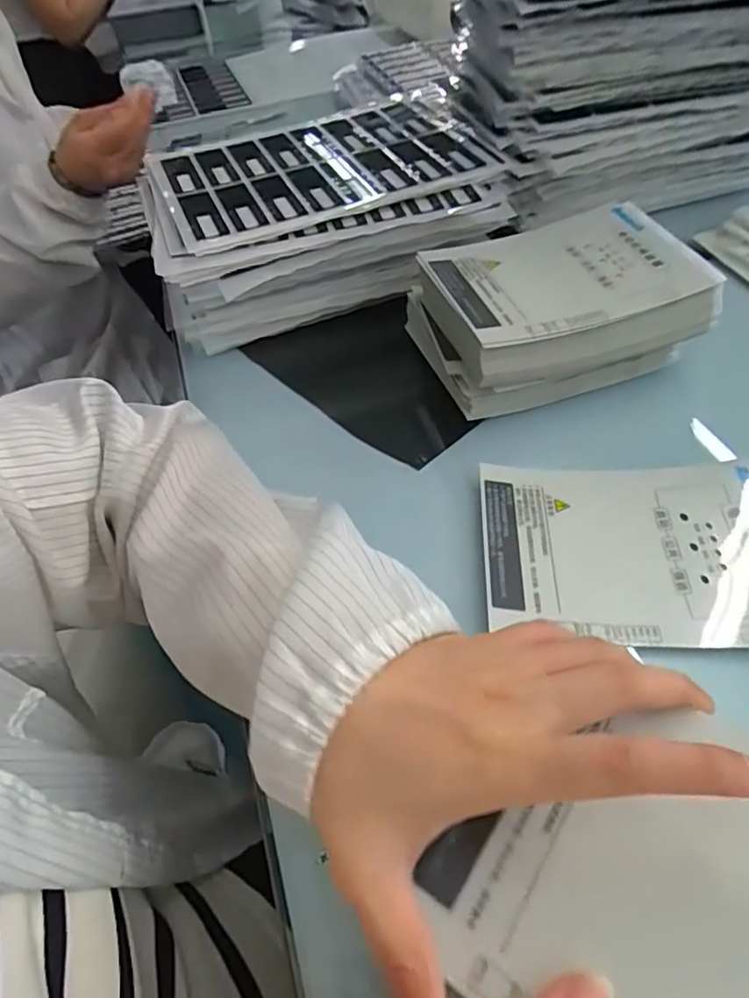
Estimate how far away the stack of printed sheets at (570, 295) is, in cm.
46.1
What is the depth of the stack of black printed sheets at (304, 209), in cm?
56.2
